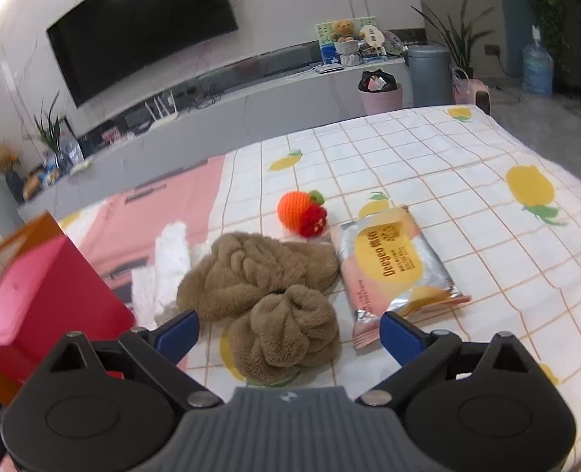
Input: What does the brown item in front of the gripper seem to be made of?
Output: Soft, fleecy fabric
Input: How far do you reckon the point at column 310, row 41 is from the soft foil pack near column 397, row 269?
Output: 1801 millimetres
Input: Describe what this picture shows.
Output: Black gripper fingers reach toward a fuzzy brown item on a table with a checked, lemon-patterned cloth, with a shiny packet, a small orange and red object and a white cloth nearby.
